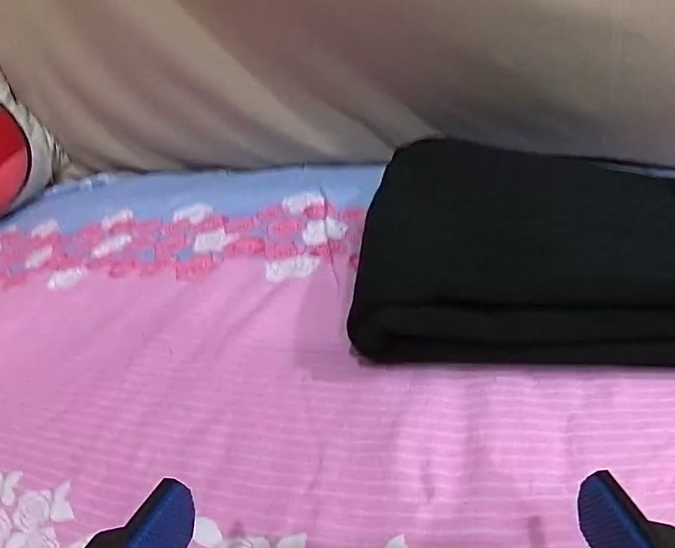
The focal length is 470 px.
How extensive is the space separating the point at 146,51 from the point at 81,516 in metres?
0.418

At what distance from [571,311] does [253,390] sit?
15.3 centimetres

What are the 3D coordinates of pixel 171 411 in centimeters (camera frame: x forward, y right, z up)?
(20.6, -8.0, -6.2)

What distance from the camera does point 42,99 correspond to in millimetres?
481

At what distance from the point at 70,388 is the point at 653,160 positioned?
523 millimetres

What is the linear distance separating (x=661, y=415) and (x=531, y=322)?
7.7cm

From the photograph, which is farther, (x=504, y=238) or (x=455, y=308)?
(x=504, y=238)

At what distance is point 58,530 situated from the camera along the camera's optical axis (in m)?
0.149

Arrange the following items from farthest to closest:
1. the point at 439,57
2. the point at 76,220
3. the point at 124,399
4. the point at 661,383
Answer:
the point at 76,220, the point at 439,57, the point at 124,399, the point at 661,383

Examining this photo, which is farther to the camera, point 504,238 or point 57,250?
point 57,250

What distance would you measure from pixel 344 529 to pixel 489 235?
0.158 meters

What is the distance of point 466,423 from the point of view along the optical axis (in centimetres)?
18.4

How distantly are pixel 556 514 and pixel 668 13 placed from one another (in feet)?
1.193

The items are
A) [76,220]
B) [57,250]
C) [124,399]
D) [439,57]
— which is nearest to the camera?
[124,399]

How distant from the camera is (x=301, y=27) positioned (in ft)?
1.185

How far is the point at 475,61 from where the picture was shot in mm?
341

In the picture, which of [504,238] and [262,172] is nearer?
[504,238]

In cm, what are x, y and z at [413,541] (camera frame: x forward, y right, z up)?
(14.0, 2.5, -9.0)

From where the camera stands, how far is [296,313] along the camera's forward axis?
0.267 m

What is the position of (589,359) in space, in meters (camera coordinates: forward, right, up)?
(0.198, 0.119, -0.038)

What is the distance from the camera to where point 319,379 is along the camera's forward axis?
0.218 metres

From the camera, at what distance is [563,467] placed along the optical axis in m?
0.157

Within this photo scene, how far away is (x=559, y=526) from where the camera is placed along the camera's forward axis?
0.442 ft
